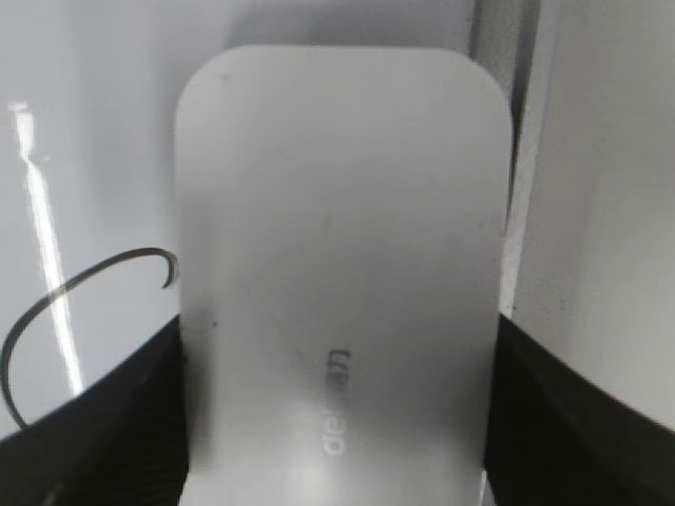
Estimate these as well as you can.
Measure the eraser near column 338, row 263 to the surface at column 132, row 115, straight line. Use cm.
approximately 7.2 cm
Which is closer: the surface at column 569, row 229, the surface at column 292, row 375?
the surface at column 292, row 375
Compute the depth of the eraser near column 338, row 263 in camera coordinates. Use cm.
approximately 9.6 cm
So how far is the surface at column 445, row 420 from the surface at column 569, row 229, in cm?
approximately 6.8 cm
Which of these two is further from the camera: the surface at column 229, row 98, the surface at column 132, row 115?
the surface at column 132, row 115
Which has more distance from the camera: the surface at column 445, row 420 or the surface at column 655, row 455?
the surface at column 445, row 420
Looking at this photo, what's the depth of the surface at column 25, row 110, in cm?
approximately 13.3 cm
